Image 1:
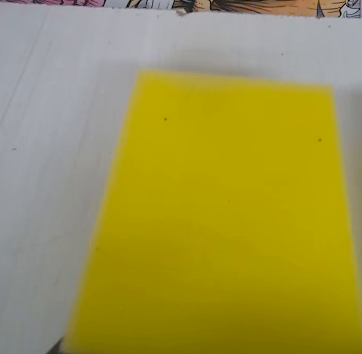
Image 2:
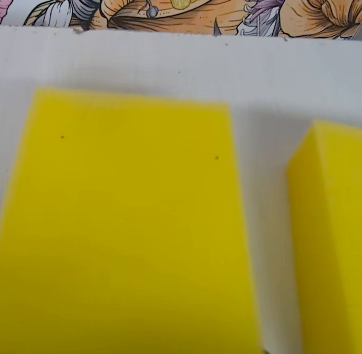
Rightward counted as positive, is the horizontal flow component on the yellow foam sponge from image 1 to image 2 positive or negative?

negative

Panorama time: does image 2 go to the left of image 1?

no

